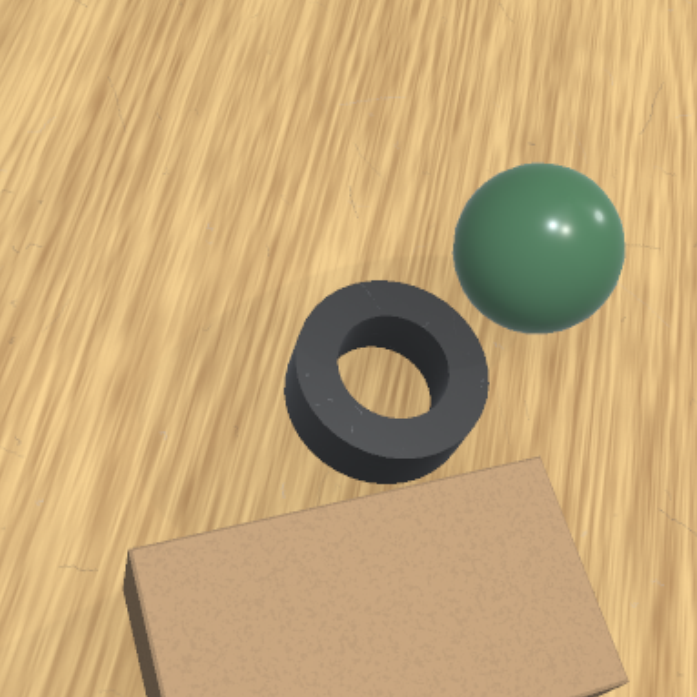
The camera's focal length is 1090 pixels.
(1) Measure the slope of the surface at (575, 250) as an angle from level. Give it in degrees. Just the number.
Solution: 34
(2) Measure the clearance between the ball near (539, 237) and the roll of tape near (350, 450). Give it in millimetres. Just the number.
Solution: 7
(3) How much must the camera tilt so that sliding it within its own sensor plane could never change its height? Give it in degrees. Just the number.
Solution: 31
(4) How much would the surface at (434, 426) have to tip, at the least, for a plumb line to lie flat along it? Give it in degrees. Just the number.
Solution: 90
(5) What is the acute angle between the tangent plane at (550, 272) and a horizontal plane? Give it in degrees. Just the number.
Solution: 50
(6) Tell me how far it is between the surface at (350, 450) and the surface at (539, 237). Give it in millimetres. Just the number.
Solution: 78
